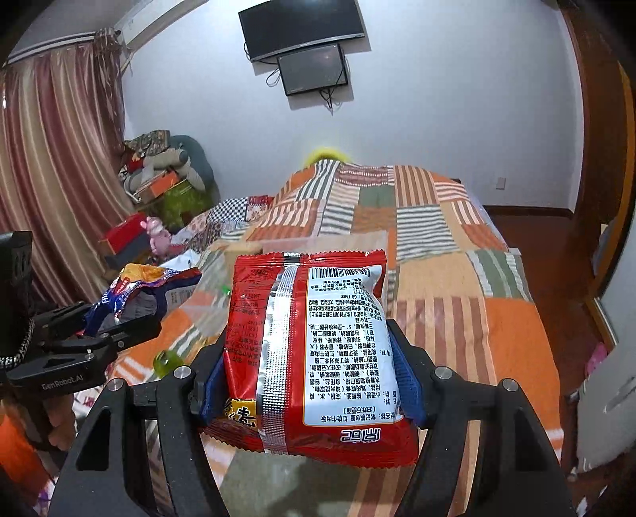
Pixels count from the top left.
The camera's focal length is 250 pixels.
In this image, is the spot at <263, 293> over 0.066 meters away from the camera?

yes

